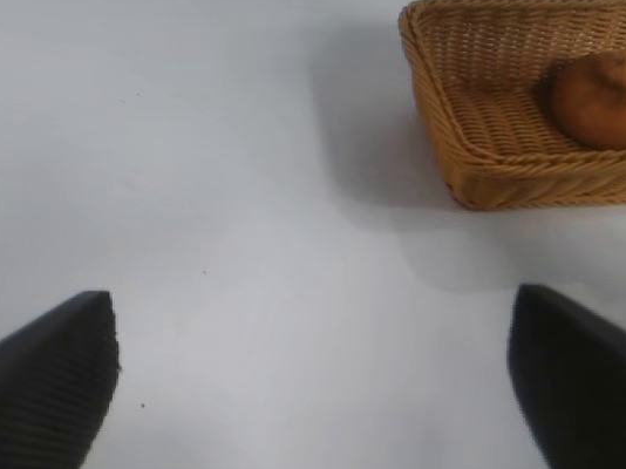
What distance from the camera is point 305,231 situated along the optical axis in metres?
0.438

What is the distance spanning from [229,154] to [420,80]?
15.7 centimetres

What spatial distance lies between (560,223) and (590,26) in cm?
18.4

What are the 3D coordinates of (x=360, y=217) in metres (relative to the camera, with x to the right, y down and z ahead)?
(0.035, -0.013, 0.449)

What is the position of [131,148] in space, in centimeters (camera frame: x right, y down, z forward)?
(-14.1, -6.7, 47.1)

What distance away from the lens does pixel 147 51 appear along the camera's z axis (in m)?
0.541

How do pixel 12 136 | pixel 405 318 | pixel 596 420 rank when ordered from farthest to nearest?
1. pixel 12 136
2. pixel 405 318
3. pixel 596 420

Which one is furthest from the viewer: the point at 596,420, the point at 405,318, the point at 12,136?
the point at 12,136

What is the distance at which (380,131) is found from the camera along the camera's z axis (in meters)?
0.503

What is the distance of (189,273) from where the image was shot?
411mm

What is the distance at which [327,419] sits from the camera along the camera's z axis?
362mm

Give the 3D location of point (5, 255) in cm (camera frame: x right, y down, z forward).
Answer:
(-20.4, 1.3, 40.9)

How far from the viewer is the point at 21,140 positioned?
1.536 ft

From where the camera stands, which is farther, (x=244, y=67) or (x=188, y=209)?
(x=244, y=67)

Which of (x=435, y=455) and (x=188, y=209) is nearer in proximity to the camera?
(x=435, y=455)

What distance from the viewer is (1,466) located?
8.4 cm

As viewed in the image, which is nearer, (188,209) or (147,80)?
(188,209)

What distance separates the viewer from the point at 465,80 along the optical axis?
1.751ft

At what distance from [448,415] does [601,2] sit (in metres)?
0.363

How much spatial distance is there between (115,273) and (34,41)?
0.263 meters

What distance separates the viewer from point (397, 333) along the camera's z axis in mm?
396

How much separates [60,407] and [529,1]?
496mm

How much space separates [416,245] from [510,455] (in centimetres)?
14.9
